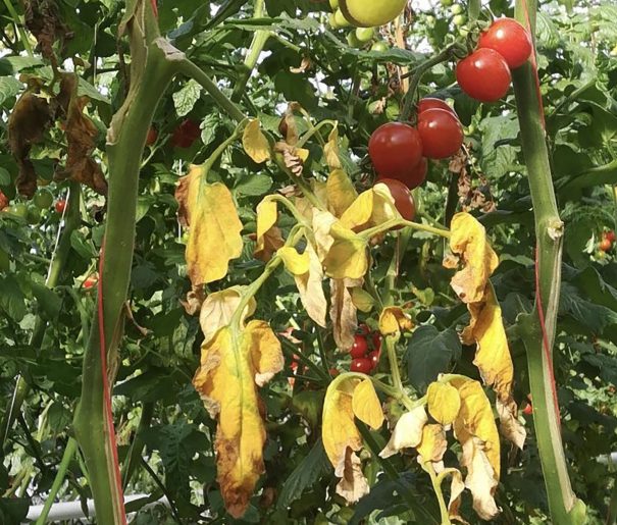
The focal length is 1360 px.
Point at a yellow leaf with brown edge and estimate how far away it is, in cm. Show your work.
Position in the image: (238, 405)
Endpoints: (236, 517), (240, 331)
Size in the image = √((240 - 236)² + (517 - 331)²) = 186 px
Physical size ≈ 8.8 cm
Distance from the camera = focal length × physical size / size in the image = 1360 × 8.8 / 186 = 64.3 cm
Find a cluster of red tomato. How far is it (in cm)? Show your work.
Position in the image: (414, 150)
Endpoints: (388, 187), (447, 104)
Size in the image = √((447 - 388)² + (187 - 104)²) = 102 px
Physical size ≈ 6.2 cm
Distance from the camera = focal length × physical size / size in the image = 1360 × 6.2 / 102 = 82.7 cm
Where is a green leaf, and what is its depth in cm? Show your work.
Position in the image: (305, 475)
Endpoints: (278, 507), (324, 451)
Size in the image = √((324 - 278)² + (507 - 451)²) = 72 px
Physical size ≈ 4.9 cm
Distance from the camera = focal length × physical size / size in the image = 1360 × 4.9 / 72 = 92.6 cm
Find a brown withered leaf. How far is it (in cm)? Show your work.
Position in the image: (28, 136)
Endpoints: (21, 194), (33, 91)
Size in the image = √((33 - 21)² + (194 - 91)²) = 104 px
Physical size ≈ 5.8 cm
Distance from the camera = focal length × physical size / size in the image = 1360 × 5.8 / 104 = 75.8 cm
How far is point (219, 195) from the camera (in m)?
0.674
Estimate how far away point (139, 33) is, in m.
0.653
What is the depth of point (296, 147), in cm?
69.8
